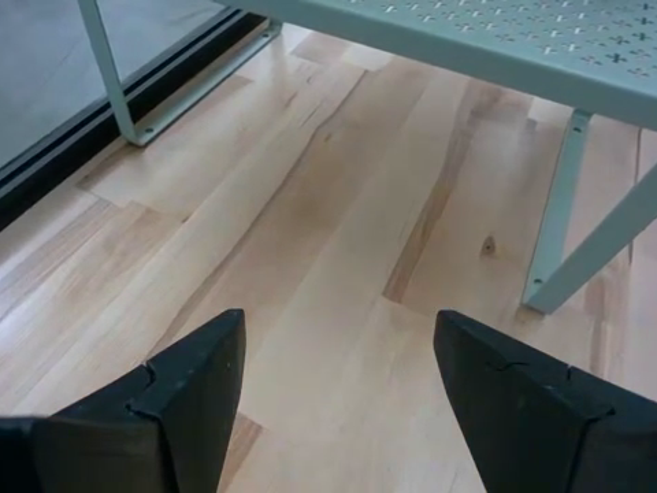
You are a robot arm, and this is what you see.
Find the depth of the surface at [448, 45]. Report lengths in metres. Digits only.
0.174
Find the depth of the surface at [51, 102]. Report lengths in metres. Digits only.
1.687
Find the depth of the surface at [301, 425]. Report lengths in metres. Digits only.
0.211
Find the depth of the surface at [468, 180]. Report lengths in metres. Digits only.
0.322
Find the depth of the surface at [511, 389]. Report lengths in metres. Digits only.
0.077
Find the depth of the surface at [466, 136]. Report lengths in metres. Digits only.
0.352
